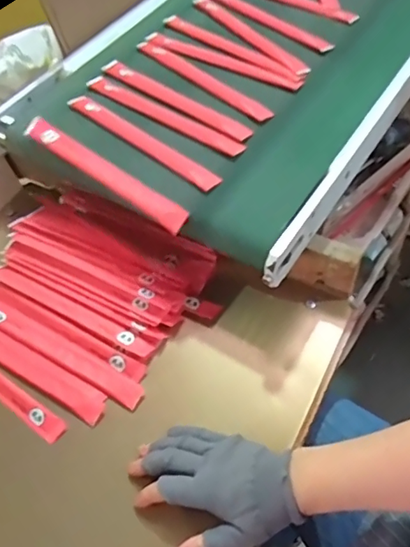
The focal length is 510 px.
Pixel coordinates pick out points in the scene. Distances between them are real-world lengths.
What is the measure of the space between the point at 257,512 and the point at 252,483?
2.4 cm

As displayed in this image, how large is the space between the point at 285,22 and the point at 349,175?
27.7 cm

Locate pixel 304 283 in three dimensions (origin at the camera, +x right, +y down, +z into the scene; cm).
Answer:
(11.7, 1.1, 59.1)

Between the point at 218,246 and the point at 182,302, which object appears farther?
the point at 182,302

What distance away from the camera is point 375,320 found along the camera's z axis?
1121 millimetres

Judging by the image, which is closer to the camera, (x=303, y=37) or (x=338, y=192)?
(x=338, y=192)

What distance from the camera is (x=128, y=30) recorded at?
0.721 m

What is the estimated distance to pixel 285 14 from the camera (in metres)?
0.721

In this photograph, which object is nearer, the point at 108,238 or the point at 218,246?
the point at 218,246

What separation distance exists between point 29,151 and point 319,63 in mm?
386

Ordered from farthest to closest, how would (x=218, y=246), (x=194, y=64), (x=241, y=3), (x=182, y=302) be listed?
(x=241, y=3), (x=194, y=64), (x=182, y=302), (x=218, y=246)

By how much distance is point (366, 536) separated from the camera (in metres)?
0.457

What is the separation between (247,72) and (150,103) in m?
0.132

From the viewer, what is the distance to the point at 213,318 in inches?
22.96

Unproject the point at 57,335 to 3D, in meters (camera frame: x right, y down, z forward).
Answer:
(-0.166, 0.070, 0.587)

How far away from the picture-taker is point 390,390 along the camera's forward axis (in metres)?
0.998

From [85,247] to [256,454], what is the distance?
1.056 ft

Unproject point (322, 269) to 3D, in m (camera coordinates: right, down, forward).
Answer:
(0.134, -0.004, 0.571)

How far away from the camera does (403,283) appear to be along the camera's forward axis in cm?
117.7

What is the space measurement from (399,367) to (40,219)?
74.6 centimetres

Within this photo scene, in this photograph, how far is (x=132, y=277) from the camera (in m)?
0.598

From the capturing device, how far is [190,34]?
70.9 centimetres

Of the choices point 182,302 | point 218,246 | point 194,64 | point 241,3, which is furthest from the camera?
point 241,3
